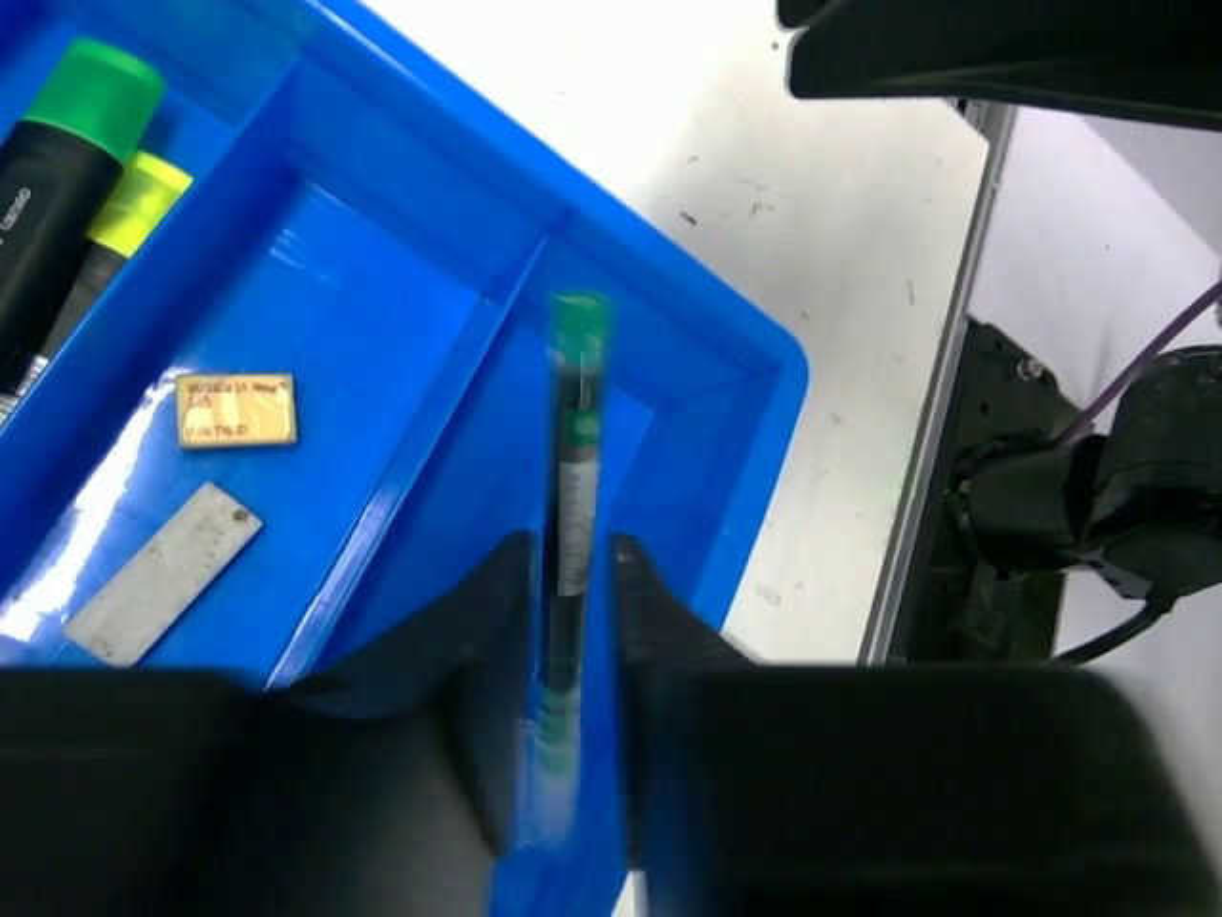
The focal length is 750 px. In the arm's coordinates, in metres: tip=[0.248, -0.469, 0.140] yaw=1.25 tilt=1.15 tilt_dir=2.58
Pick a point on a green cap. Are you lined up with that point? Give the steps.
Green cap: at (100, 96)
Spot straight below the gripper: (419, 579)
Offset right in the image ≈ -0.104 m
Offset up in the image ≈ 0.129 m
Image right, in the arm's axes = (cos(yaw), sin(yaw)) = (cos(1.25), sin(1.25)) = (0.315, 0.949)
Image up, in the arm's axes = (-sin(yaw), cos(yaw)) = (-0.949, 0.315)
Move = offset right × image right + offset up × image up = -0.104 × (0.315, 0.949) + 0.129 × (-0.949, 0.315) = (-0.155, -0.058) m
Goal = tip + move = (0.248, -0.469) + (-0.155, -0.058) = (0.093, -0.527) m
Distance to move = √((-0.155)² + (-0.058)²) = 0.165 m
Lined up (within 0.02 m)? 0.165 ≥ 0.02, so no
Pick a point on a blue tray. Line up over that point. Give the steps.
Blue tray: at (371, 239)
Spot straight below the gripper: (419, 579)
Offset right in the image ≈ -0.024 m
Offset up in the image ≈ 0.116 m
Image right, in the arm's axes = (cos(yaw), sin(yaw)) = (cos(1.25), sin(1.25)) = (0.315, 0.949)
Image up, in the arm's axes = (-sin(yaw), cos(yaw)) = (-0.949, 0.315)
Move = offset right × image right + offset up × image up = -0.024 × (0.315, 0.949) + 0.116 × (-0.949, 0.315) = (-0.118, 0.014) m
Goal = tip + move = (0.248, -0.469) + (-0.118, 0.014) = (0.130, -0.455) m
Distance to move = √((-0.118)² + 0.014²) = 0.119 m
Lined up before moving (within 0.02 m)? 0.119 ≥ 0.02, so no
